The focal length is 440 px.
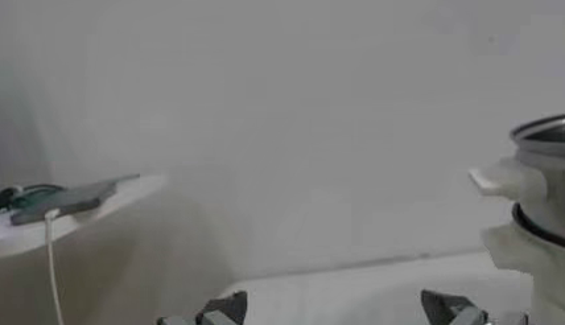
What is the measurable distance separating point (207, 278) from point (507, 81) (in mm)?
593

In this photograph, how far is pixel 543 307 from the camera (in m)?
0.333

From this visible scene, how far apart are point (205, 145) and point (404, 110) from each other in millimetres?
332

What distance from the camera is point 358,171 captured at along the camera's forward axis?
27.54 inches

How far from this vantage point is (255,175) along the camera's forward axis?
0.735 meters

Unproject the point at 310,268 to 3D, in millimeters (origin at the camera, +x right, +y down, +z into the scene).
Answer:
(50, 184, 739)

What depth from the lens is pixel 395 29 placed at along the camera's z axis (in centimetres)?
65.6

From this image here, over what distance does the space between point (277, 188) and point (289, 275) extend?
155 mm

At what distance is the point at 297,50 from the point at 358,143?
0.172 meters

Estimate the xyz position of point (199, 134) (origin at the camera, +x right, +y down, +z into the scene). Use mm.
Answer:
(-137, -46, 745)

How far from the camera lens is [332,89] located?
0.688 m

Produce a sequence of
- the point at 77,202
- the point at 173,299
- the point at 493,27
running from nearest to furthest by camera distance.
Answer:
the point at 77,202 < the point at 493,27 < the point at 173,299

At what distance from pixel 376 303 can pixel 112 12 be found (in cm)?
61.8

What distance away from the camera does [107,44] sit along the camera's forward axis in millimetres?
755

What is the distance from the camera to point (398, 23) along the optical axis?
0.654 m

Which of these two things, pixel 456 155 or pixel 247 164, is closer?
pixel 456 155

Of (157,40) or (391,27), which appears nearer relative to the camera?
(391,27)

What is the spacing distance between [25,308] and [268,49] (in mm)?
687

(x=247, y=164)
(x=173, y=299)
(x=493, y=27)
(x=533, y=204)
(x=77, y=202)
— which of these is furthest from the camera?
(x=173, y=299)

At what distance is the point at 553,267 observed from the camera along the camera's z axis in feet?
0.977

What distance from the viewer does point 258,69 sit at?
0.708 metres

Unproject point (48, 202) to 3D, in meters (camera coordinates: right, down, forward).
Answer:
(-0.256, 0.045, 0.490)
